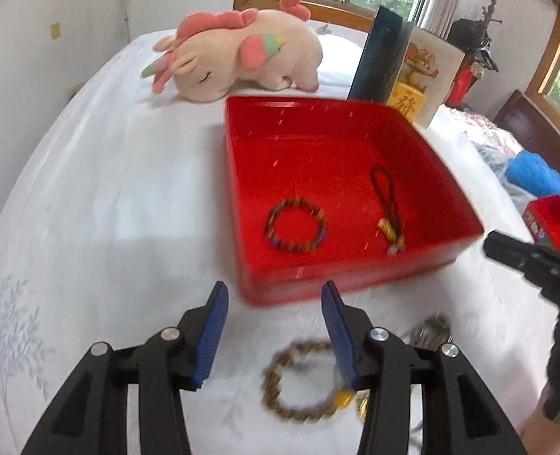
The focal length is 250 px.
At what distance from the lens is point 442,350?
0.061 meters

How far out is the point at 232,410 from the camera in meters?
0.148

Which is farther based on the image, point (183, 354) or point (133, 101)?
point (133, 101)

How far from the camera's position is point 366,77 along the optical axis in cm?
34.9

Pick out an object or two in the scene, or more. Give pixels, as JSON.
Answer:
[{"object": "brown bead bracelet", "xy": [298, 383]}]

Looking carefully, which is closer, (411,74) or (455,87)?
(411,74)

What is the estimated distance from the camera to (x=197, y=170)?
0.902 ft

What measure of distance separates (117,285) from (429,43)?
23.63 inches

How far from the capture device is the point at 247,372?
167 millimetres

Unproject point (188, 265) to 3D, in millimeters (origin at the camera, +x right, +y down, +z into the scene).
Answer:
(-82, 34, 210)

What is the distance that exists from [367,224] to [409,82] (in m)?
0.321

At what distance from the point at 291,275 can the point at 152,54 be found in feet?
2.481

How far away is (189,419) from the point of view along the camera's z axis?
0.451 feet

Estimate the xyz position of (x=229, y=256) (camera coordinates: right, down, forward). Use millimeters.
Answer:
(-45, 26, 221)

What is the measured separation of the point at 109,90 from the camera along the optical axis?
1.264ft

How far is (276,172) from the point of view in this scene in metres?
0.290

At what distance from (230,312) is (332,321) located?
12.1 cm
